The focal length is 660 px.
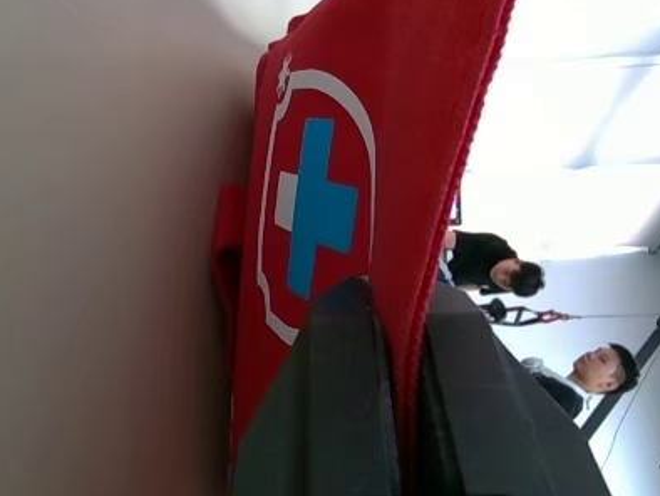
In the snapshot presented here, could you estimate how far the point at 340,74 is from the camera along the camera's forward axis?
4.81 inches

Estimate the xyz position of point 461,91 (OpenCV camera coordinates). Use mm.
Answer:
(14, -16, 68)

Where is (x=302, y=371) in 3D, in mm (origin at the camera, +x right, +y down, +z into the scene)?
(-3, 13, 68)

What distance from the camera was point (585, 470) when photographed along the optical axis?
2.41 inches

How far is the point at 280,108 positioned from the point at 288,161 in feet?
0.053

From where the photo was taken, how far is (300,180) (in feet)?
0.445

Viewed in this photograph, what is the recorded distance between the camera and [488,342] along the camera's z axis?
0.228 ft

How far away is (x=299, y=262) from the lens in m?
0.133

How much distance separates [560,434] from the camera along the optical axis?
6.2cm

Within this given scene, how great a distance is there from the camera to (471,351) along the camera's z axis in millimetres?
68

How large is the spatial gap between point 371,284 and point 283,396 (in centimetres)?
2.0

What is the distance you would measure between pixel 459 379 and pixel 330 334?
0.56 inches

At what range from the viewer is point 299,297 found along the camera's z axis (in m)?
0.132

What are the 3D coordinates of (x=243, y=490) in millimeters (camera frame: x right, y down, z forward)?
(-8, 22, 61)

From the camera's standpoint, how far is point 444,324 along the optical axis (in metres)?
0.072
